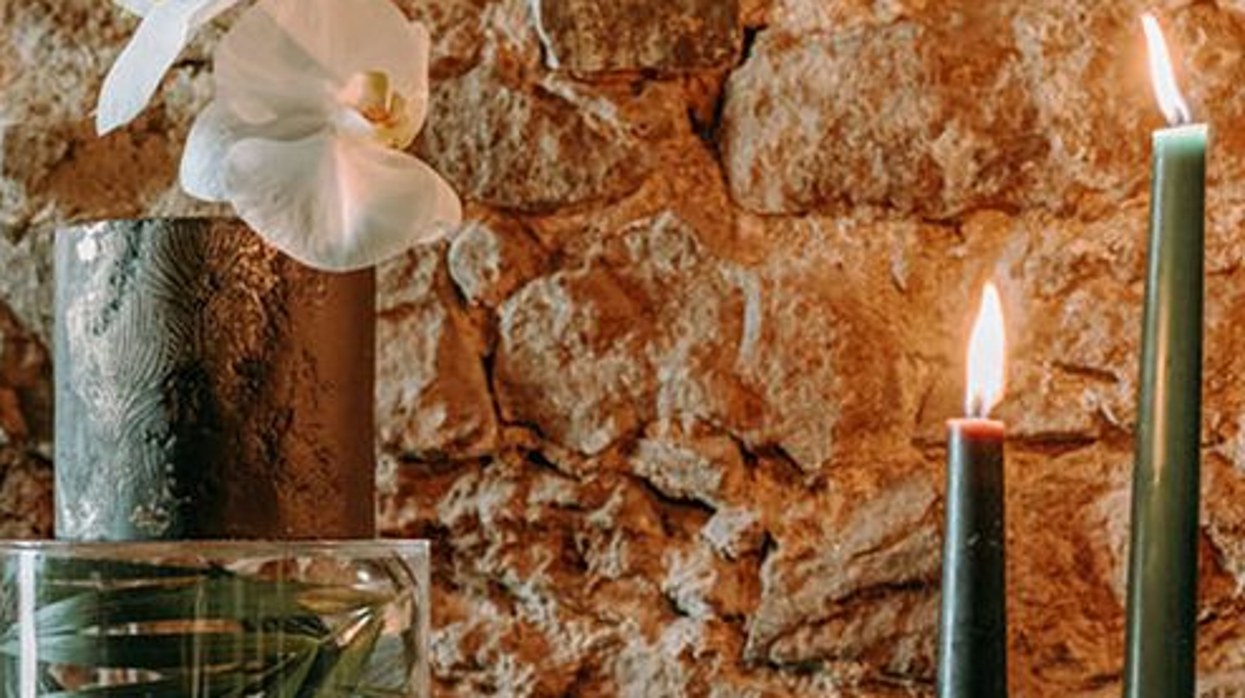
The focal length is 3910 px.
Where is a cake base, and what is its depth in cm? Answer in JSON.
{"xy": [210, 386], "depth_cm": 134.0}
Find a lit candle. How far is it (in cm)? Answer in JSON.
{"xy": [1163, 492], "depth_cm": 123.0}
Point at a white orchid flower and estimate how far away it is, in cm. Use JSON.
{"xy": [321, 127], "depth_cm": 137.1}
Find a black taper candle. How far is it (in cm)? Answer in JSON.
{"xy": [971, 656], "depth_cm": 121.6}
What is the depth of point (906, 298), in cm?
148.2
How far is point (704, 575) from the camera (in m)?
1.49
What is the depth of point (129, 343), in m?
1.35
